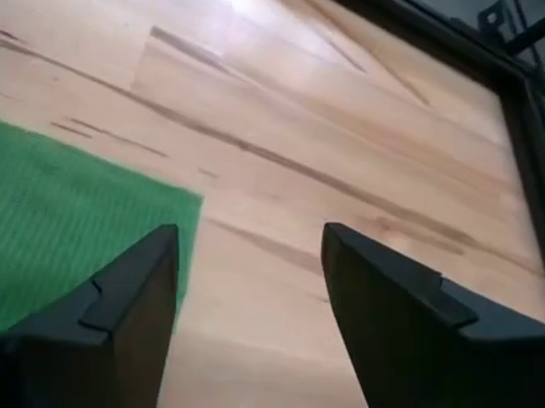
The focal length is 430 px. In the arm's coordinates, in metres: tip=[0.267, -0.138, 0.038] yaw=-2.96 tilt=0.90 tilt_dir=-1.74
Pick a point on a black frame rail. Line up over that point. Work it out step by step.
Black frame rail: pixel (535, 159)
Going straight down, the gripper lands at: (178, 286)
Gap right in the picture ≈ 0.271 m
Gap up in the picture ≈ 0.114 m
Picture right, in the arm's axes = (cos(yaw), sin(yaw)) = (cos(-2.96), sin(-2.96)) = (-0.984, -0.181)
Picture up, in the arm's axes = (-sin(yaw), cos(yaw)) = (0.181, -0.984)
Move = gap right × picture right + gap up × picture up = 0.271 × (-0.984, -0.181) + 0.114 × (0.181, -0.984) = (-0.246, -0.161) m
Goal = tip + move = (0.267, -0.138) + (-0.246, -0.161) = (0.021, -0.299) m
Distance to move = √((-0.246)² + (-0.161)²) = 0.294 m
Lined up before the move (within 0.02 m)? 0.294 ≥ 0.02, so no
